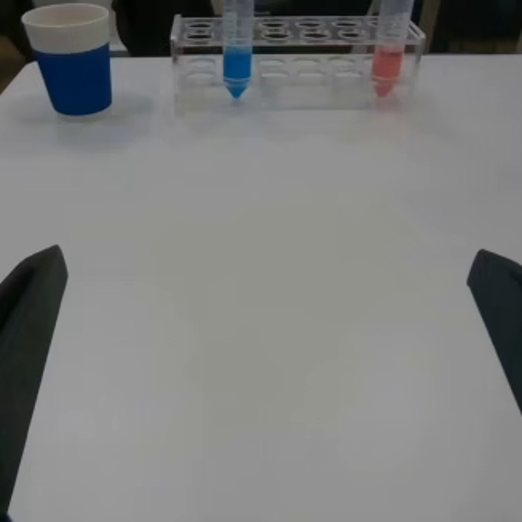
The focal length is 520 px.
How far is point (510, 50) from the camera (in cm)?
283.8
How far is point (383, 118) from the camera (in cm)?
50.7
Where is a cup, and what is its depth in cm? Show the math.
Pixel: (67, 29)
Opposite edges: (36, 60), (108, 59)
Apparent span = sqrt((108 - 36)^2 + (60 - 59)^2) = 72 px
Actual span ≈ 6.4 cm
Depth = focal length * actual span / apparent span = 520 * 6.4 / 72 = 46.2 cm
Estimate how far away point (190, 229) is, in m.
0.371
